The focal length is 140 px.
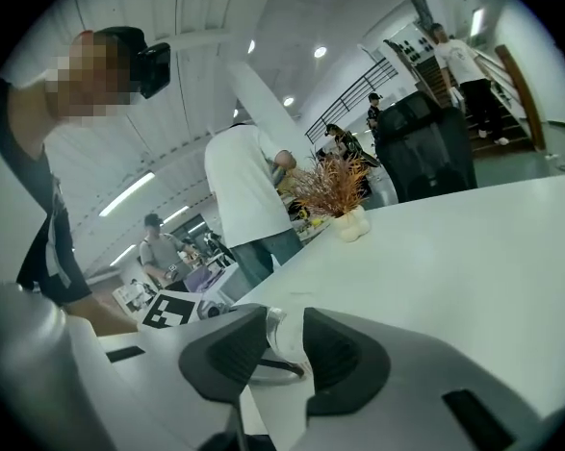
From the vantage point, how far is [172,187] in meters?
3.021

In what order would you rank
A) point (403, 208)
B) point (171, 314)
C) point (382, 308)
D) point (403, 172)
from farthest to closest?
point (403, 172) → point (403, 208) → point (382, 308) → point (171, 314)

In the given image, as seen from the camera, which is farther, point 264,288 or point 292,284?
point 264,288

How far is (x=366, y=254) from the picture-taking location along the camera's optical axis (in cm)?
29.8

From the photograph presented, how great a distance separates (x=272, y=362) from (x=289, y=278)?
0.240 m

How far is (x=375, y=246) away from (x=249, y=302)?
374 mm

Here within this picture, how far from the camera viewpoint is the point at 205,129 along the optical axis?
213.0cm

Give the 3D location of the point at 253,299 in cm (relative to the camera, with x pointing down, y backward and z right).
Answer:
(21.9, -39.6, -8.7)

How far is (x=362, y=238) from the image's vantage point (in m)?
0.363

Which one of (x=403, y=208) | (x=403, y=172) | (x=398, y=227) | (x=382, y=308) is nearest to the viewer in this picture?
(x=382, y=308)

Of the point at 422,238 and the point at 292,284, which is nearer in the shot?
the point at 422,238

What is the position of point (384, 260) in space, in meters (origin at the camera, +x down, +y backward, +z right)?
(0.067, -0.247, 0.203)

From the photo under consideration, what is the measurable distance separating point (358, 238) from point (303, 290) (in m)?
0.209

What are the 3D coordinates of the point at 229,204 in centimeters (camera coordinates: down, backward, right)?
(-10.1, -66.7, -25.0)

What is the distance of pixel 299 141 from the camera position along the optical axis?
4.098 ft

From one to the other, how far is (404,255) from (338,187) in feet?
0.675

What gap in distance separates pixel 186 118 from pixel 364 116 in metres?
5.758

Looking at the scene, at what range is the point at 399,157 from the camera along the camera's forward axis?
0.591 metres

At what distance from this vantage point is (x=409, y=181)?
23.47 inches

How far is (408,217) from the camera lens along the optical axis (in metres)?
0.306

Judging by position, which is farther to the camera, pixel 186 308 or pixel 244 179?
pixel 244 179

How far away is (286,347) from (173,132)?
2.769 meters

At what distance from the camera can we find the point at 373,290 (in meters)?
0.203
